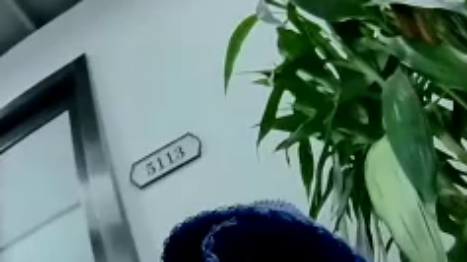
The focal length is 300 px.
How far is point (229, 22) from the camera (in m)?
1.236
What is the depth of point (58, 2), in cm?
169.3
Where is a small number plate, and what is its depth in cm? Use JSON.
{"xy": [168, 160], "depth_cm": 98.2}
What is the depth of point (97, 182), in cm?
100.9
